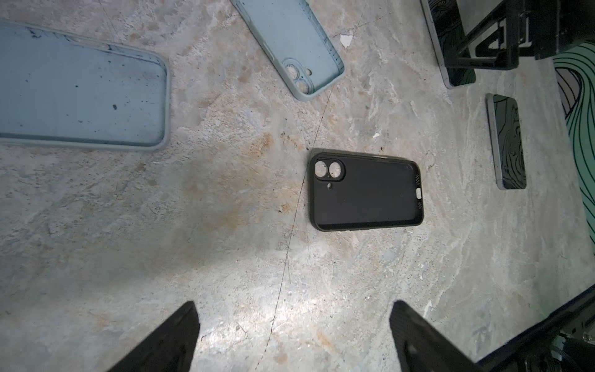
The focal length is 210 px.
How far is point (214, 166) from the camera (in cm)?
18.1
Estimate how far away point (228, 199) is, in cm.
18.2
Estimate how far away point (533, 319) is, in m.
0.330
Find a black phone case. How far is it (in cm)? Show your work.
Position in the image: (365, 190)
Endpoints: (363, 153), (366, 229)
Span in the image = sqrt((366 - 363)**2 + (229 - 153)**2) = 76 px
True span ~ 8.0 cm
Depth = focal length * true span / span in the image = 210 * 8.0 / 76 = 22.1 cm
